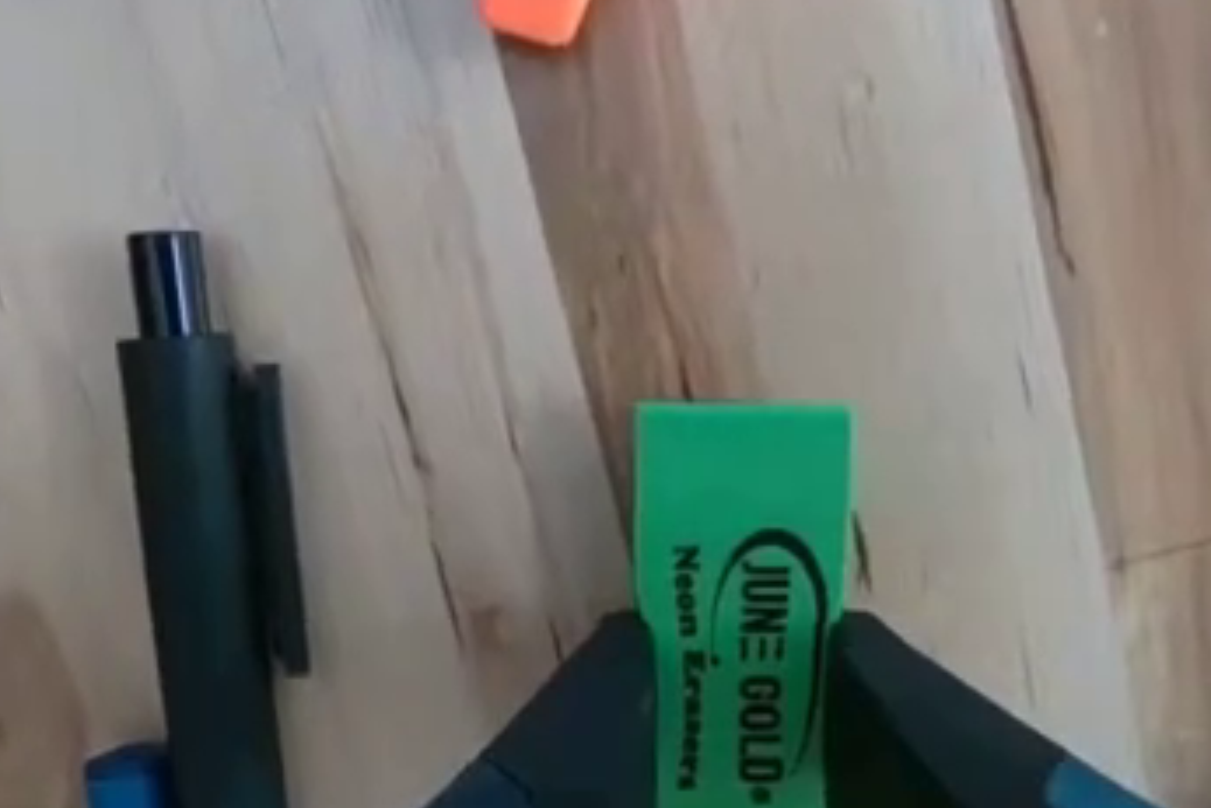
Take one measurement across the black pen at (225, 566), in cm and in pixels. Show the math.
Actual size ≈ 1.1 cm
Endpoints: (144, 576), (294, 558)
Size in the image = √((294 − 144)² + (576 − 558)²) = 151 px
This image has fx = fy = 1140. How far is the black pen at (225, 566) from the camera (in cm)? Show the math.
Depth = focal length × actual size ÷ size in the image = 1140 × 1.1 ÷ 151 = 8.3 cm
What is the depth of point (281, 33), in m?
0.086
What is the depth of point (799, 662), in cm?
9.7
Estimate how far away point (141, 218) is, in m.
0.088
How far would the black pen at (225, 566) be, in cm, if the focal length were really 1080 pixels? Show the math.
Depth = focal length × actual size ÷ size in the image = 1080 × 1.1 ÷ 151 = 7.9 cm
